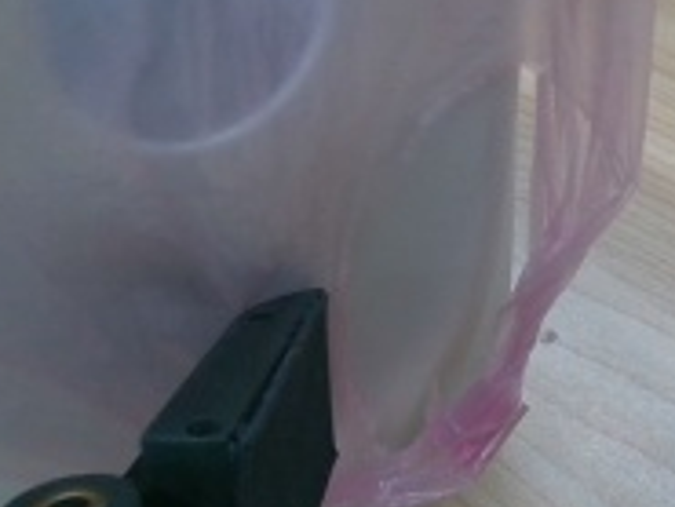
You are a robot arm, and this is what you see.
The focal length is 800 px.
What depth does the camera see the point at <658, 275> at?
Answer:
Roughly 7.4 inches.
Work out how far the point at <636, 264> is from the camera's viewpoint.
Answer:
Roughly 7.5 inches.
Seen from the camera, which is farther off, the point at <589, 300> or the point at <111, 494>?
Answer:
The point at <589, 300>.
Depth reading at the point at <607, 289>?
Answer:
Roughly 7.4 inches.
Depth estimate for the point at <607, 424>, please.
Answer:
Roughly 6.5 inches.
